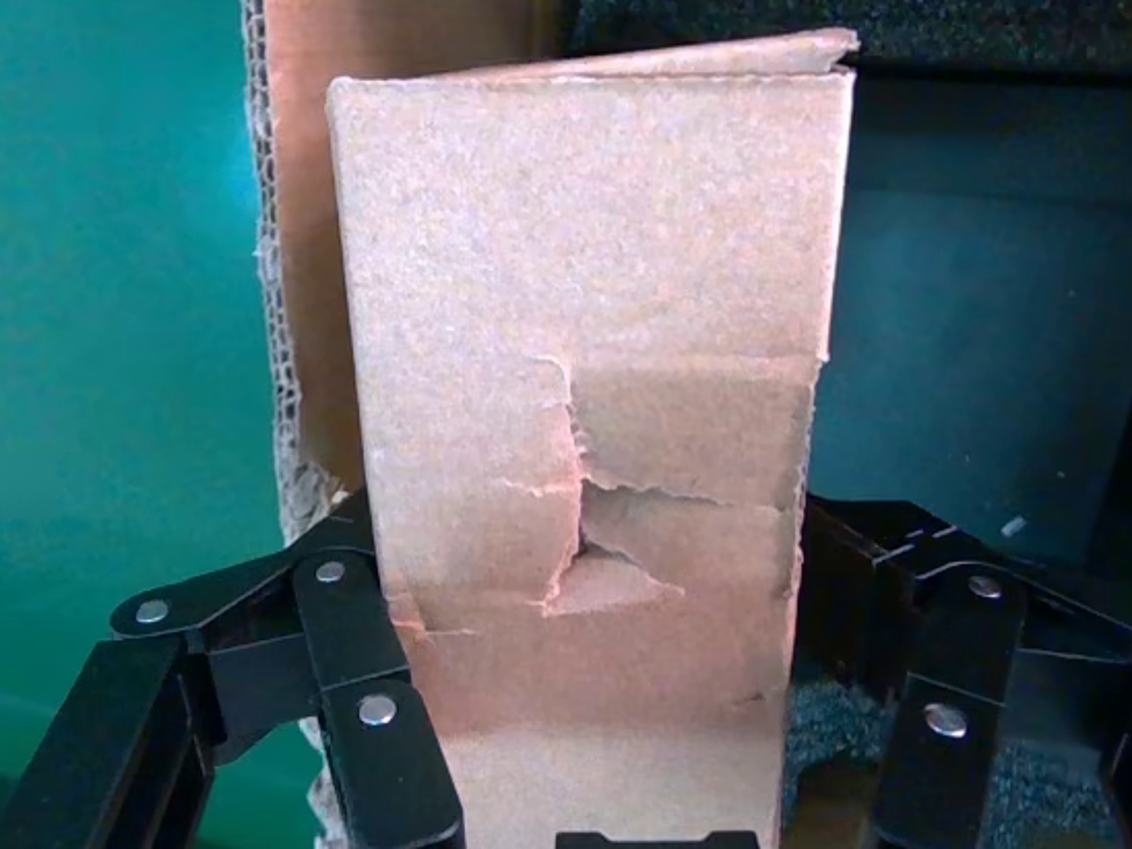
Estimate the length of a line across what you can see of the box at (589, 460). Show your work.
Actual size ~ 5.6 cm
Edge pixels: (369, 482), (809, 440)
Size in the image = sqrt((809 - 369)**2 + (482 - 440)**2) = 442 px
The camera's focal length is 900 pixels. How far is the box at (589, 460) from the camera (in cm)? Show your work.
Distance from the camera = focal length * actual size / size in the image = 900 * 5.6 / 442 = 11.4 cm
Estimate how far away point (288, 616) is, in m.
0.123
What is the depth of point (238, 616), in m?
0.119
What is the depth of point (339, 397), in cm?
18.4
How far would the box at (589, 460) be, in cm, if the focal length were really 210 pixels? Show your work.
Distance from the camera = focal length * actual size / size in the image = 210 * 5.6 / 442 = 2.7 cm
